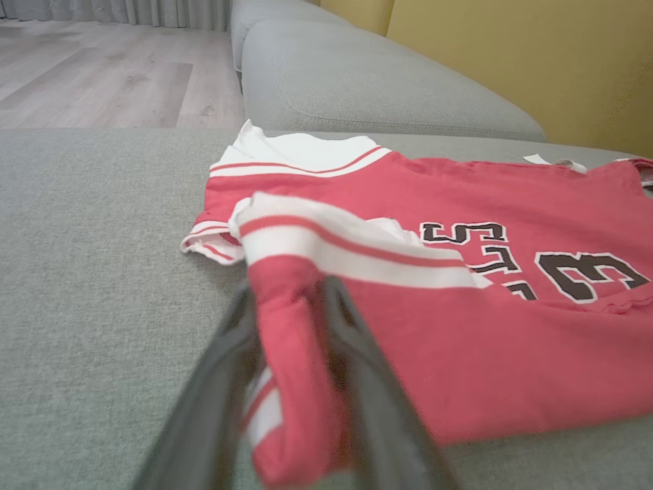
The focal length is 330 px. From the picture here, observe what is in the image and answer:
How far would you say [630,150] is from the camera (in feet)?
2.291

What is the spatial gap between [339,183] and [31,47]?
2742 millimetres

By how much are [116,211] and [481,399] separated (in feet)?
0.747

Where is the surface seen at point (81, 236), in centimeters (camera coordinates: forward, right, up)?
(18.4, -14.7, 0.6)

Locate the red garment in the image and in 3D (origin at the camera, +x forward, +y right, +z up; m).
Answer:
(466, 340), at (0.148, 0.060, -0.041)

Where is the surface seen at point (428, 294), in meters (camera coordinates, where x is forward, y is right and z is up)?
(0.146, 0.043, -0.021)

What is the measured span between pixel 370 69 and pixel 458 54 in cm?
47.4

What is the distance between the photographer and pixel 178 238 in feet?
0.640

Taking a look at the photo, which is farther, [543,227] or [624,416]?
[543,227]

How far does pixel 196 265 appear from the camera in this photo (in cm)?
18.1

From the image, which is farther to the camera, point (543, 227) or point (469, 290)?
point (543, 227)

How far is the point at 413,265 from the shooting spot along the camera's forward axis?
143 mm

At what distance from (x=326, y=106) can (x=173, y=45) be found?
7.783 ft

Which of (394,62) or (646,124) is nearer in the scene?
(646,124)

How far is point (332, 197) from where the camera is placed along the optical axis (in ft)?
0.796

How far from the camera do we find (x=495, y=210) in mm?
265

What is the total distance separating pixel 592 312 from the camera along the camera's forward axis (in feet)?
0.655

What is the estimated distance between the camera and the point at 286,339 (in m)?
0.078
